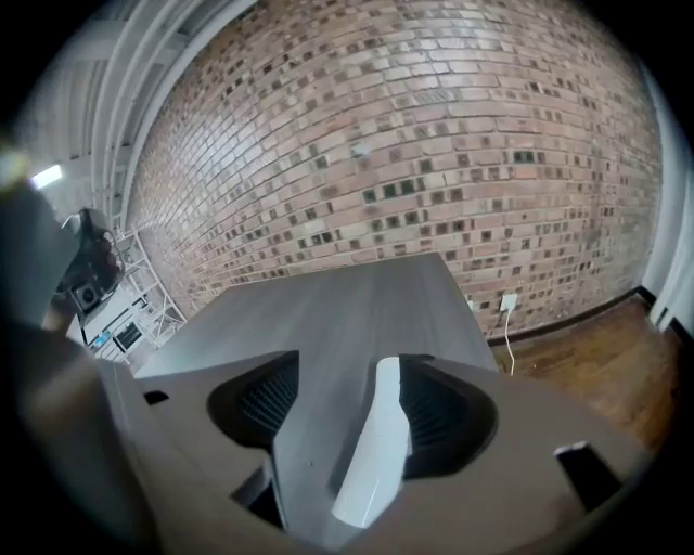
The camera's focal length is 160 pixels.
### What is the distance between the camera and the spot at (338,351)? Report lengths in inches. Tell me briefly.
Depth: 11.9 in.

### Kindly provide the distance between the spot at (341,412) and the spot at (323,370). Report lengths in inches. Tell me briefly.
Somewhere around 3.4 in.

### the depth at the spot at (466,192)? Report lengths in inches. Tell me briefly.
It's about 19.6 in away.

